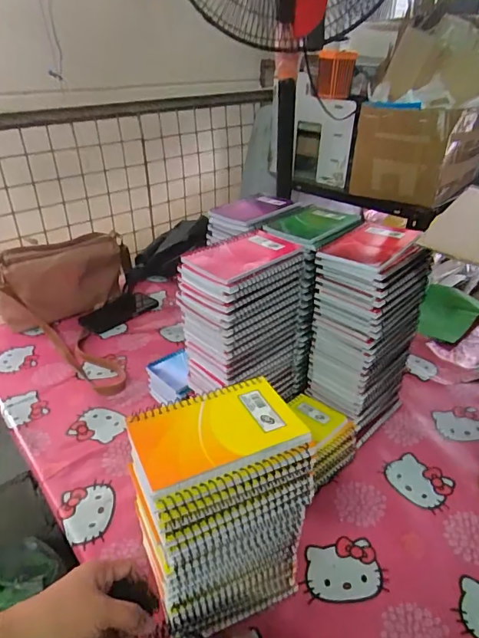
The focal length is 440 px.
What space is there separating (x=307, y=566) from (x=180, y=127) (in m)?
1.034

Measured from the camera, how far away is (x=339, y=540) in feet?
1.685

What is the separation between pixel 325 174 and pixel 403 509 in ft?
3.159

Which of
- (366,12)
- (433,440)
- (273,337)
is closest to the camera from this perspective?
(273,337)

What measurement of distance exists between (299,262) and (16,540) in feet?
3.310

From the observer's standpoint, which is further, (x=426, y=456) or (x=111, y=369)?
(x=111, y=369)

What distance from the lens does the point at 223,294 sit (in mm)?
479

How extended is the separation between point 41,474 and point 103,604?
11.01 inches

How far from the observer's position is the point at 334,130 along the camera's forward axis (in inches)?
45.70

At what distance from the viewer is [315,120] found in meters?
1.197

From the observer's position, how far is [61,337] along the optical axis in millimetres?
900

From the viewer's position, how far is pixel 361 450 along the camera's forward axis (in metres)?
0.628

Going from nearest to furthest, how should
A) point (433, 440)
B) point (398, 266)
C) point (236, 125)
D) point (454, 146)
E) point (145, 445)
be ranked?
point (145, 445)
point (398, 266)
point (433, 440)
point (454, 146)
point (236, 125)

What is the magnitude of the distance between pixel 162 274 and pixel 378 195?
56.4cm

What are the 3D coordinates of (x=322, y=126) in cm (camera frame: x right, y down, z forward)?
(22.3, -52.1, 119.6)

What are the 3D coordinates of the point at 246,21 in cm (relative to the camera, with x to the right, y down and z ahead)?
(1.3, -57.4, 85.4)

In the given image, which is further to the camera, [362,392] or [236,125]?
[236,125]

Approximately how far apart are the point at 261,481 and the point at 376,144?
3.090ft

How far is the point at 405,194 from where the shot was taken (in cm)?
104.2

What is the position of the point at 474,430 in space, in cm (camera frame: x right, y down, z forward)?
(35.0, 16.6, 65.9)

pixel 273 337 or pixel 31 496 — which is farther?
pixel 31 496

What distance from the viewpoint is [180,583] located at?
35.6cm

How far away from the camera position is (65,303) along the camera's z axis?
90.7cm
